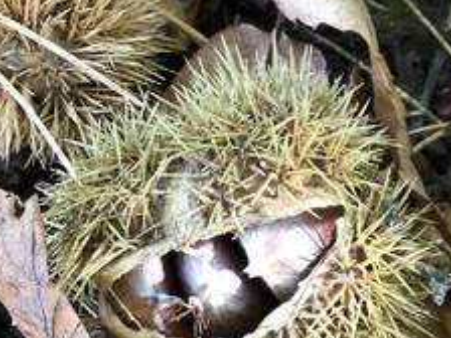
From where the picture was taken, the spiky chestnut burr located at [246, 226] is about 33.8 cm away.
